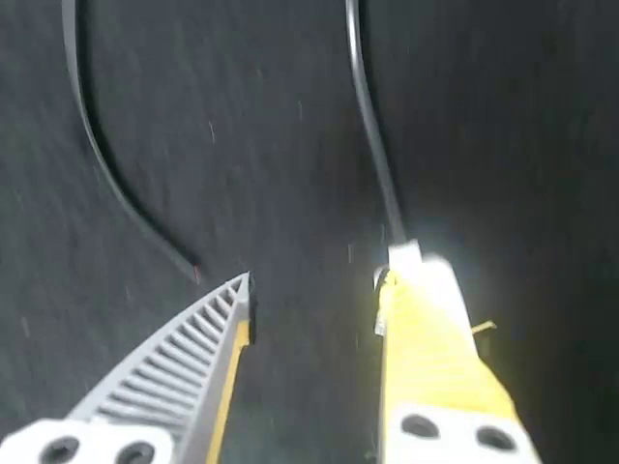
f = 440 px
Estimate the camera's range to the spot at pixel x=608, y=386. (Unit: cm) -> 17.3 centimetres
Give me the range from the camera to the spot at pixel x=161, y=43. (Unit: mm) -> 170 millimetres
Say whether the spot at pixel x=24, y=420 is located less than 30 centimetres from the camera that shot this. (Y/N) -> Y
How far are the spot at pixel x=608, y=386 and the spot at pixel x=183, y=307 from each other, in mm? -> 172 millimetres
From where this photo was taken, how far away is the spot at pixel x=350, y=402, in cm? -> 18.0 centimetres
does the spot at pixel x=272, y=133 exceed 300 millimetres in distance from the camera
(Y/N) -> N
